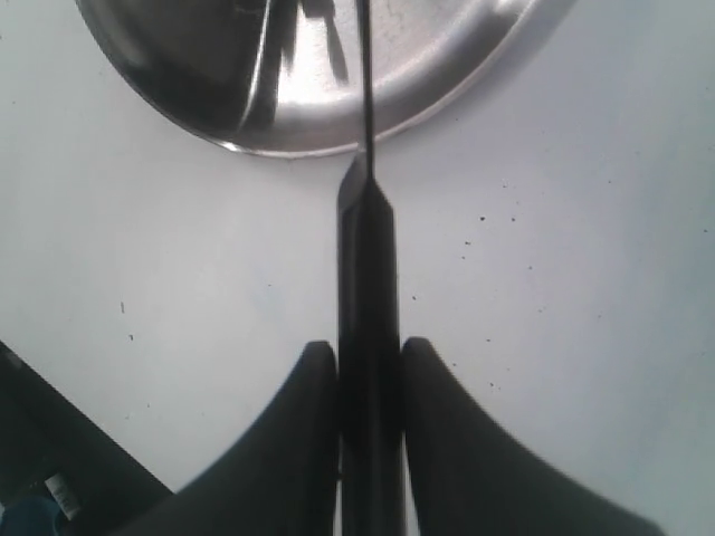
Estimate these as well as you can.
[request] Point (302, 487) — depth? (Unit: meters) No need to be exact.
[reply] About 0.07 m from the camera.
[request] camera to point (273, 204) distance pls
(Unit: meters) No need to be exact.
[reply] That's 0.29 m.
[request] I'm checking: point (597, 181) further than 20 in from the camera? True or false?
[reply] False
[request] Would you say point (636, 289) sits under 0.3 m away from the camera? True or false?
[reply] True
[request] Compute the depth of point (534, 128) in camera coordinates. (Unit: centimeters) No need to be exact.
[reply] Around 24 cm.
